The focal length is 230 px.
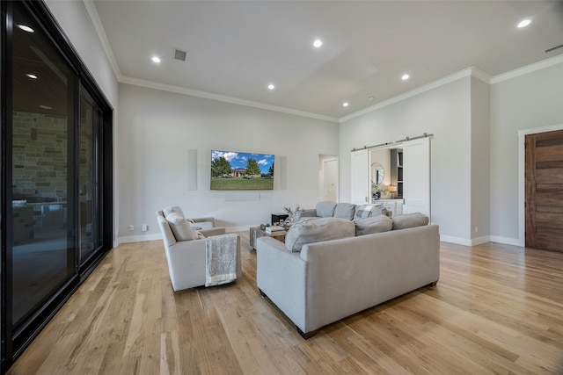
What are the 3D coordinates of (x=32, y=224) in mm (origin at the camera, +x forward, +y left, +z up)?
(2016, 2209, -328)

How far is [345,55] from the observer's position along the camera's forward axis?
3.95 meters

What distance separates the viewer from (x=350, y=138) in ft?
24.0

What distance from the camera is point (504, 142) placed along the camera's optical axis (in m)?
4.73

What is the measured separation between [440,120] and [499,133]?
1174mm

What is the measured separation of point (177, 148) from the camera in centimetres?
525

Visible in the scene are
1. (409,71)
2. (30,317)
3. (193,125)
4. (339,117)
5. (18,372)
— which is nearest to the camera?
(18,372)

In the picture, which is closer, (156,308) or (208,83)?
(156,308)

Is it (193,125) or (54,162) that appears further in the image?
(193,125)

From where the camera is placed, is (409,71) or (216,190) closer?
(409,71)

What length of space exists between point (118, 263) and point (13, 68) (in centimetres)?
278

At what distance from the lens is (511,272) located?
3135 mm

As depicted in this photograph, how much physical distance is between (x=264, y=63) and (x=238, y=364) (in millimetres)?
4399

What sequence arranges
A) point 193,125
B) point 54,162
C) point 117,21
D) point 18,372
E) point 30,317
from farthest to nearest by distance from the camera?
1. point 193,125
2. point 117,21
3. point 54,162
4. point 30,317
5. point 18,372

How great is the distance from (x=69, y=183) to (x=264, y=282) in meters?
2.44

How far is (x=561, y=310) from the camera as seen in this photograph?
2.18m

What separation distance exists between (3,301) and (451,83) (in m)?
6.96

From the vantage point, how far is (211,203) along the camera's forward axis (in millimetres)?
5645

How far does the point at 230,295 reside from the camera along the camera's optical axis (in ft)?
8.23

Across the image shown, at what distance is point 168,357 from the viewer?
5.14 ft

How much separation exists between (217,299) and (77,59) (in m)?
3.09

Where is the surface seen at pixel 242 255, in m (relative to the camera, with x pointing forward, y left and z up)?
(3.96, 0.68, -1.18)

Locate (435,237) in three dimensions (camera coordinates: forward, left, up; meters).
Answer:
(2.66, -1.81, -0.59)
